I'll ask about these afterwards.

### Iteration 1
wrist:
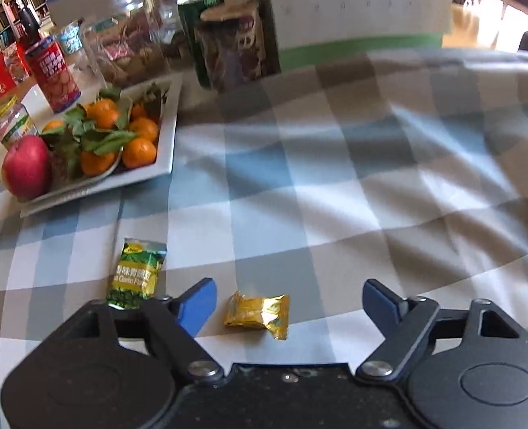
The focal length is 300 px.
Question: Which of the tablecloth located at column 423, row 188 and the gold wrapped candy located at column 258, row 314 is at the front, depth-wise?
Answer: the gold wrapped candy

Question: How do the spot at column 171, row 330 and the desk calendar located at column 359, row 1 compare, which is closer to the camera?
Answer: the spot at column 171, row 330

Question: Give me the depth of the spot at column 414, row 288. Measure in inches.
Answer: 8.2 inches

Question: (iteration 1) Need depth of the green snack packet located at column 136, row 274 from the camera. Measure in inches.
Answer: 9.1 inches


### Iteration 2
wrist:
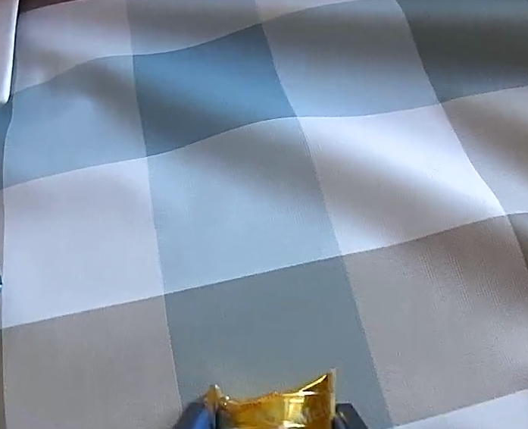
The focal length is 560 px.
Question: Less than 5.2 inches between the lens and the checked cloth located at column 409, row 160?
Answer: no

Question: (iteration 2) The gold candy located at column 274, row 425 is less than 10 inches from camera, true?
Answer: yes

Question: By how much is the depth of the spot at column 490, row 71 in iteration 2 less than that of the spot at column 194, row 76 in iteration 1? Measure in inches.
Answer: 7.8 inches

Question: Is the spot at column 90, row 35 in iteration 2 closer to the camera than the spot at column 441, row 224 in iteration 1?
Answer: no

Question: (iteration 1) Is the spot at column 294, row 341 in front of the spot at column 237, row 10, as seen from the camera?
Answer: yes

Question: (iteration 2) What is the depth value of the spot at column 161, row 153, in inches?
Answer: 8.9 inches

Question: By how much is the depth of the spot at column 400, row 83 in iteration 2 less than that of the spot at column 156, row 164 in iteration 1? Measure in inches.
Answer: 2.5 inches

